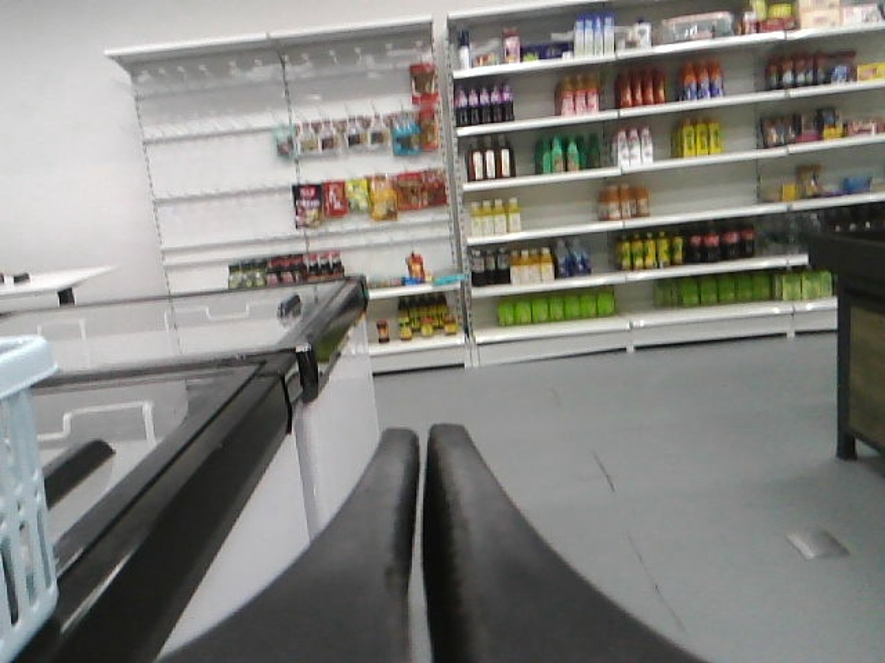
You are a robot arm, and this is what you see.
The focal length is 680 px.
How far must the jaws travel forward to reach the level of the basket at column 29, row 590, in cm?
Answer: 18.5 centimetres.
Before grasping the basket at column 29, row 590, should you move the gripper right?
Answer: No.
